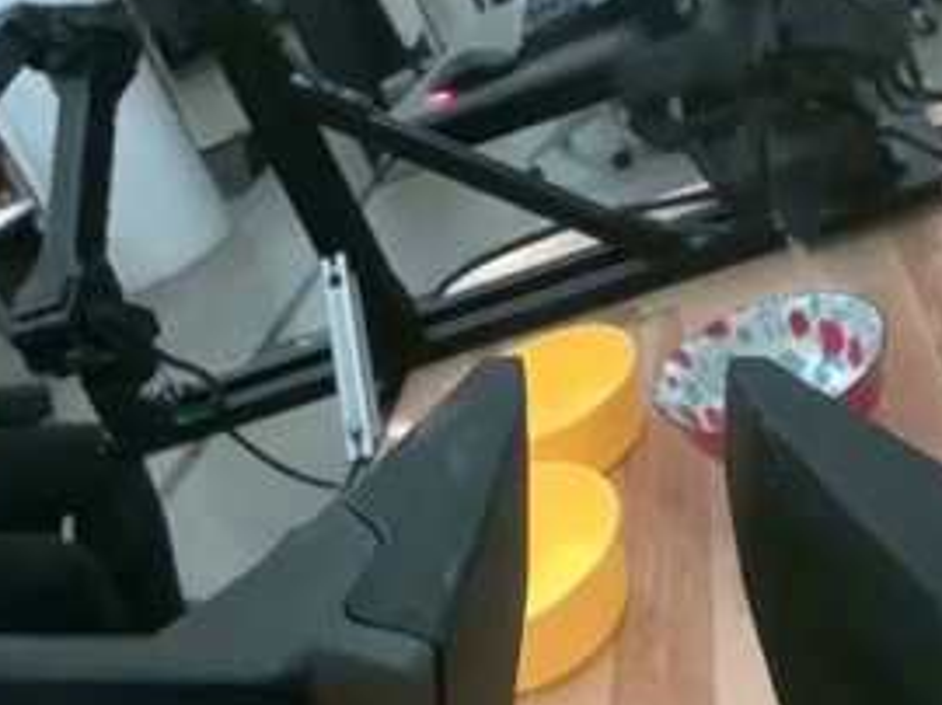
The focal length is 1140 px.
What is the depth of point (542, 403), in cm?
67.5
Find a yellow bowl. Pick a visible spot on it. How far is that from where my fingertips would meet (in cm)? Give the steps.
Where the fingertips would meet: pixel (627, 397), depth ≈ 10.9 cm
Yellow bowl: pixel (577, 567), depth ≈ 49.5 cm
Ahead = object depth - fingertip depth = 49.5 - 10.9 = 38.6 cm
Right of the fingertips ≈ 1.6 cm
Down from the fingertips ≈ 14.0 cm
Total distance = √(ahead² + right² + down²) = √(38.6² + 1.6² + 14.0²) = 41.1 cm
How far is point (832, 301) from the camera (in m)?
0.590
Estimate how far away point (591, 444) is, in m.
0.617
